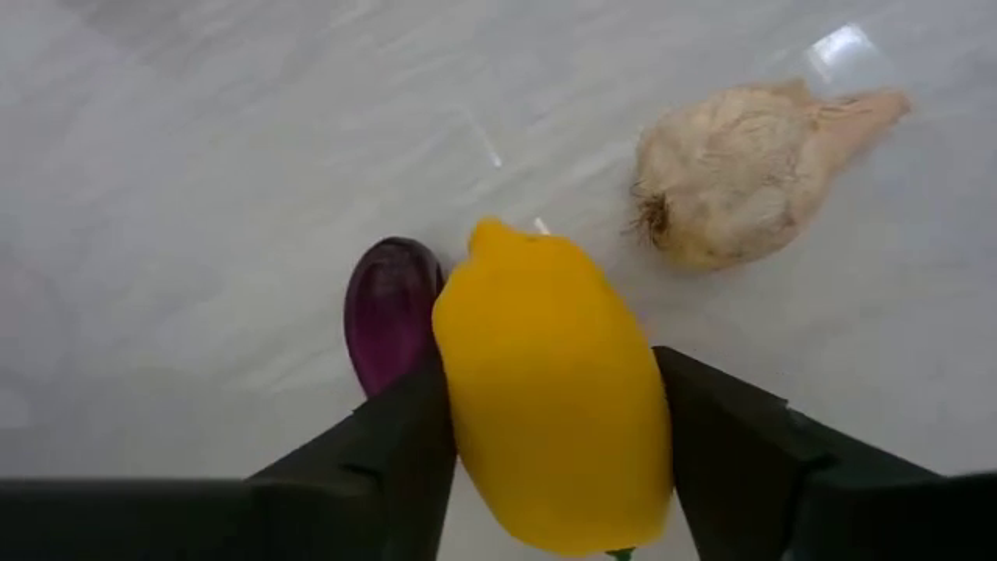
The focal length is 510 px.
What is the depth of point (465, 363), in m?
0.091
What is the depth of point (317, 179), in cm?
14.5
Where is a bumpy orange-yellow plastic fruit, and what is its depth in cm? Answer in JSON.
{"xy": [555, 387], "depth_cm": 8.6}
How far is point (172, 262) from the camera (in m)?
0.148
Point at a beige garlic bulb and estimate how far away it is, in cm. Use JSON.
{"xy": [742, 155], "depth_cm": 10.2}
